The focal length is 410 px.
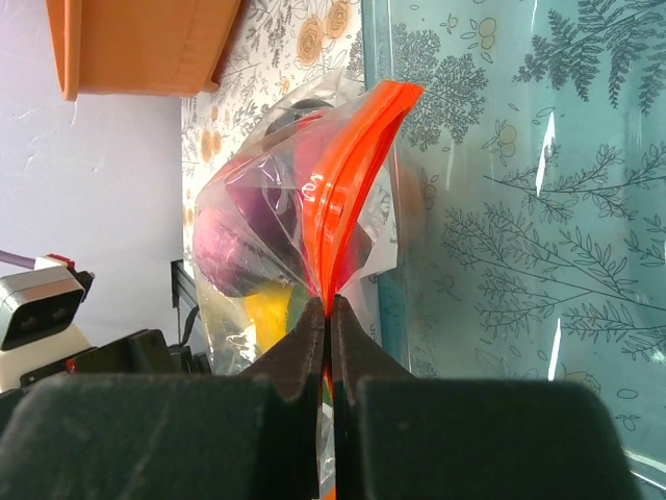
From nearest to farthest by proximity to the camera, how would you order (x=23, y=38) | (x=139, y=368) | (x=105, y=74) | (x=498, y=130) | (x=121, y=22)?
(x=498, y=130) → (x=139, y=368) → (x=121, y=22) → (x=105, y=74) → (x=23, y=38)

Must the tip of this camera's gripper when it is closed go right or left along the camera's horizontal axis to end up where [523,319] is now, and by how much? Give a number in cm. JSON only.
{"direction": "right", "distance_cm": 10.4}

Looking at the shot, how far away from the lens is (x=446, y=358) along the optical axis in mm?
266

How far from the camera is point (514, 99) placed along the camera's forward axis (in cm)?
21.1

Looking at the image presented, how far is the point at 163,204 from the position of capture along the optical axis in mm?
719

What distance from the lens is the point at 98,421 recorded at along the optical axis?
3.2 centimetres

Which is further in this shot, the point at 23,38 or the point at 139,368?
the point at 23,38

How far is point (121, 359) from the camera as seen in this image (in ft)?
0.93

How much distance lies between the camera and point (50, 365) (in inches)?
9.98

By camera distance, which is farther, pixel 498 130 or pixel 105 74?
pixel 105 74

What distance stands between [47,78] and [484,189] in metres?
0.63

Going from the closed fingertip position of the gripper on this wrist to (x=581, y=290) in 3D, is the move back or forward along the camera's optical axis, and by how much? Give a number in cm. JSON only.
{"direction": "forward", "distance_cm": 4.6}

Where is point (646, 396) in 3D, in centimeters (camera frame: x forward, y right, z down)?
(17.7, 13.7, 6.2)

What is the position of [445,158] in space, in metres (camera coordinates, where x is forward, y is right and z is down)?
(0.251, 0.069, -0.059)

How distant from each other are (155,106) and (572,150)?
0.65 meters

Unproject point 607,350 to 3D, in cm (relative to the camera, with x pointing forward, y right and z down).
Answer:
(18.8, 12.7, 4.5)

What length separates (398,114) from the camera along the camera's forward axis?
0.13 metres

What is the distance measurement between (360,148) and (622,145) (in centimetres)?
12.4

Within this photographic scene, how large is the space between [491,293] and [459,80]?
125 mm

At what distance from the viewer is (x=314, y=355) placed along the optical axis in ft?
0.30

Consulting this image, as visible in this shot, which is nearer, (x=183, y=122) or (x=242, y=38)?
(x=242, y=38)

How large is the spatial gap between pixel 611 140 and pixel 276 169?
149mm

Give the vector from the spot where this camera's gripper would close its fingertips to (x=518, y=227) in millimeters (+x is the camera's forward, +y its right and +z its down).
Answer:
(68, 100, -34)

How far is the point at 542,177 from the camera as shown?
0.20 meters

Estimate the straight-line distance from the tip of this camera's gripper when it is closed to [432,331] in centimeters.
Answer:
14.6

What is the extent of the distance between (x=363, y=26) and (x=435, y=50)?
0.07m

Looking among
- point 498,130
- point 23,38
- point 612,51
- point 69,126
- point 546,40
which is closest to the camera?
point 612,51
